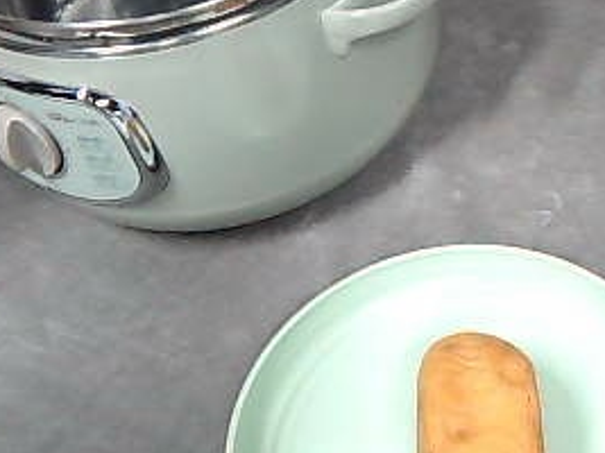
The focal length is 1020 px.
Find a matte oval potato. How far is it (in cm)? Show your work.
Position in the image: (479, 406)
Endpoints: (418, 437), (540, 426)
Span in pixels = sqrt((540 - 418)**2 + (437 - 426)**2) = 122 px
Real span ~ 4.8 cm
Depth = focal length * real span / span in pixels = 1020 * 4.8 / 122 = 40.1 cm
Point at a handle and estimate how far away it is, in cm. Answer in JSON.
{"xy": [347, 23], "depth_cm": 45.4}
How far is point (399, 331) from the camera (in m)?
0.483
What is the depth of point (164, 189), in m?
0.489
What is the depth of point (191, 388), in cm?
49.1
